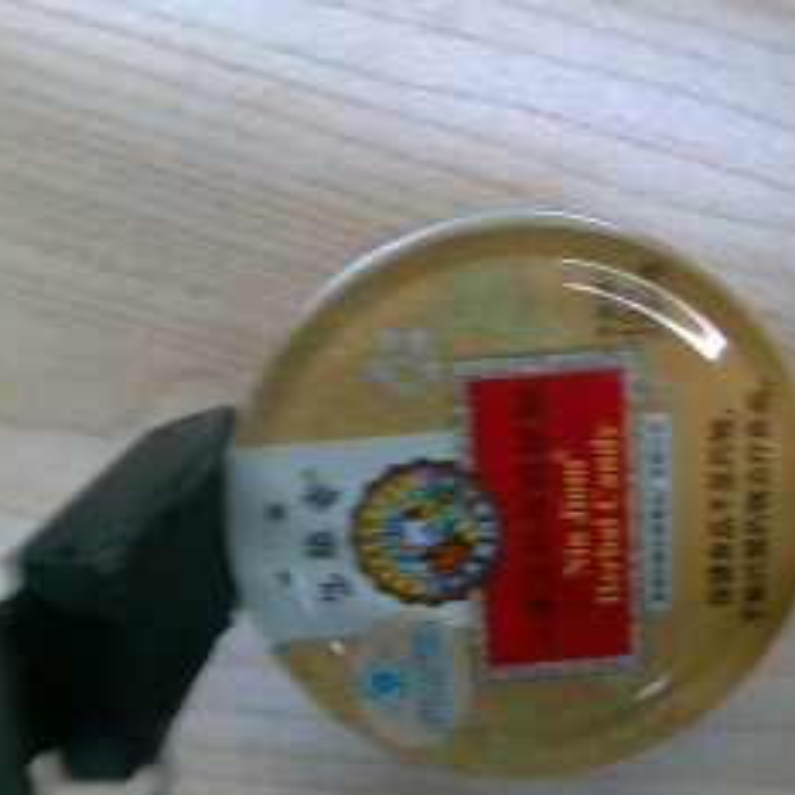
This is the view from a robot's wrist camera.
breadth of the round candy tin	60 mm
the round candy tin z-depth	75 mm
